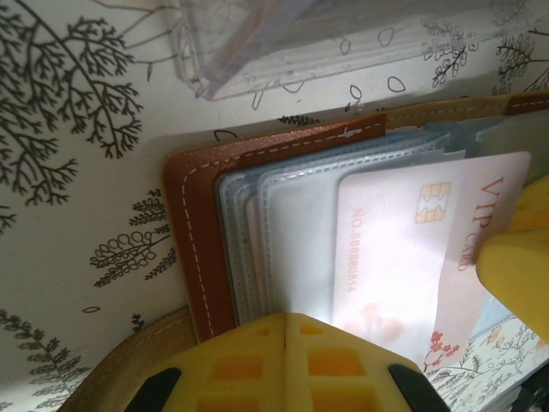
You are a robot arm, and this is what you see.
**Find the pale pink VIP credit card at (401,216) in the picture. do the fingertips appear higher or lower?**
lower

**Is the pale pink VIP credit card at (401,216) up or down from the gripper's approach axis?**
up

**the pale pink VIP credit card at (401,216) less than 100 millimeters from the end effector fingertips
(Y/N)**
Y

